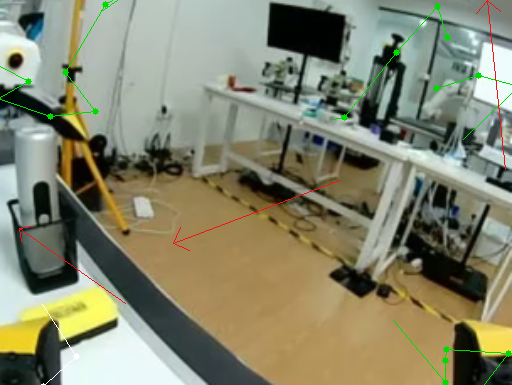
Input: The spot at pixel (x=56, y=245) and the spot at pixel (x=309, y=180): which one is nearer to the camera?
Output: the spot at pixel (x=56, y=245)
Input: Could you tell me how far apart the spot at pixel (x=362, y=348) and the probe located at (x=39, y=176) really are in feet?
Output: 4.8 ft
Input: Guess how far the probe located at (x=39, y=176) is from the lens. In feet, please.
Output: 1.1 ft
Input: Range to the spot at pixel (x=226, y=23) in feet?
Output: 10.2 ft
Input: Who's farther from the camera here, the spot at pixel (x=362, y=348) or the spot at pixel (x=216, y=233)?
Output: the spot at pixel (x=216, y=233)
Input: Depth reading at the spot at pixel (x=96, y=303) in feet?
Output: 1.2 ft
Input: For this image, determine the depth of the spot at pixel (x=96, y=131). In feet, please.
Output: 8.4 ft
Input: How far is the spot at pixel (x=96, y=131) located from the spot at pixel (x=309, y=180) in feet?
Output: 6.3 ft
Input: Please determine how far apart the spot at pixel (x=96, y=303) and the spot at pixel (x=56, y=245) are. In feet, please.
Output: 0.3 ft
